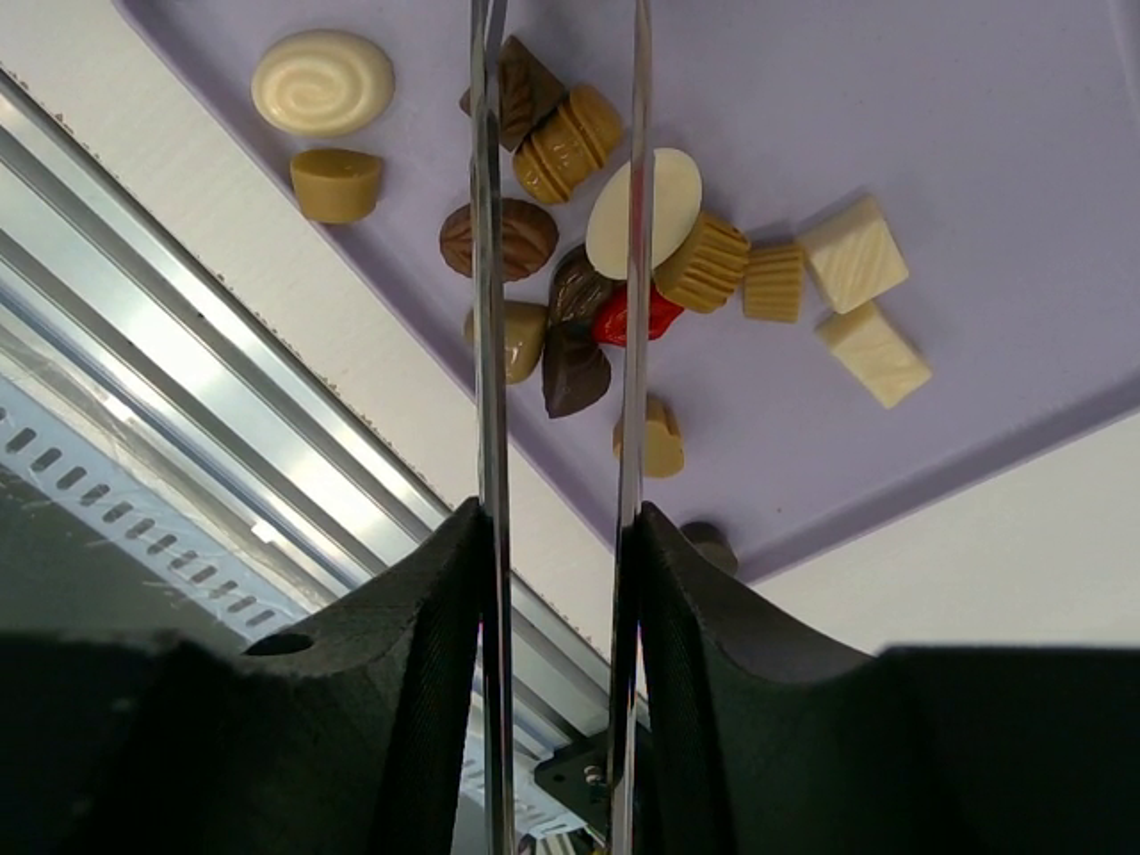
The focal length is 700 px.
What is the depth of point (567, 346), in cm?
22.0
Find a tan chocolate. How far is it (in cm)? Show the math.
Pixel: (333, 179)
Endpoints: (293, 186), (378, 186)
Span in pixels = 378 − 293 = 85 px
Actual span ≈ 2.3 cm
Distance = focal length × actual span ÷ span in pixels = 700 × 2.3 ÷ 85 = 18.9 cm
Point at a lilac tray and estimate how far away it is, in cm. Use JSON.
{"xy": [984, 114], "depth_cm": 19.7}
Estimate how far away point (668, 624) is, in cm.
9.9
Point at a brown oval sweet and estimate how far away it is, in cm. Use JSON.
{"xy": [528, 227], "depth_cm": 20.5}
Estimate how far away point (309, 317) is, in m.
0.239
